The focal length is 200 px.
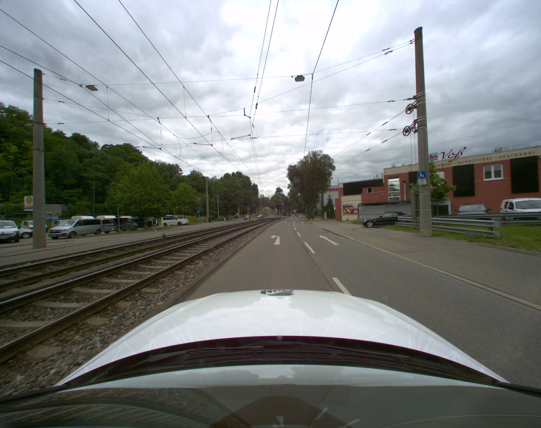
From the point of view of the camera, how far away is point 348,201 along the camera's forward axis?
31999 mm

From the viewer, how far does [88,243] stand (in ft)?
48.5

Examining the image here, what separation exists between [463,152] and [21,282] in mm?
33335

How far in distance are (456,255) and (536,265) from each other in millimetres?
1632

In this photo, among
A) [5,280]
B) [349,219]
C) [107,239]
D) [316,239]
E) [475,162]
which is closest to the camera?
[5,280]

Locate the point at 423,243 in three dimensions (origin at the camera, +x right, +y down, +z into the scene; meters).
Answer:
(6.65, 1.34, 9.03)

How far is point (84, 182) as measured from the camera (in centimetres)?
6790

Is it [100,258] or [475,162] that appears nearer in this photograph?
[100,258]

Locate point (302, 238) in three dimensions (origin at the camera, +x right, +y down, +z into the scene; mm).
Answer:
(1720, 1519, 12262)

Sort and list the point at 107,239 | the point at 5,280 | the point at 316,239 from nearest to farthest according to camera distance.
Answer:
the point at 5,280 → the point at 316,239 → the point at 107,239

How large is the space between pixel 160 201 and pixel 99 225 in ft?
24.7

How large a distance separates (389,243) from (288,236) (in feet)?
18.9

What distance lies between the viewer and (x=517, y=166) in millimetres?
20169

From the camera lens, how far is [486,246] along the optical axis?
24.5 feet

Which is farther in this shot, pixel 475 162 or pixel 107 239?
pixel 475 162

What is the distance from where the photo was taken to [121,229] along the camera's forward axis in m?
27.7

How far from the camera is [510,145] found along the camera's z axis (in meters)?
21.1

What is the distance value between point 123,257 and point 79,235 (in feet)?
66.1

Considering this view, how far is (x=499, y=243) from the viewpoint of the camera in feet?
26.1

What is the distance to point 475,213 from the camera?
1416cm

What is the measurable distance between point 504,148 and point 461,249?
23858 mm

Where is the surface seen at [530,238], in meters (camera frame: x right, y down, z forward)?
(10.60, 1.06, 8.37)

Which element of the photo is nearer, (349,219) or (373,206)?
(373,206)
